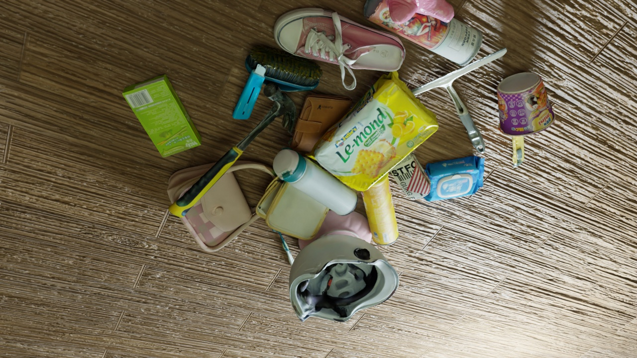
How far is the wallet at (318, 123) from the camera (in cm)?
93.3
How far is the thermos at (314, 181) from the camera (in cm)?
96.6
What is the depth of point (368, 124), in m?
0.89
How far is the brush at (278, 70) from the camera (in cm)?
85.2
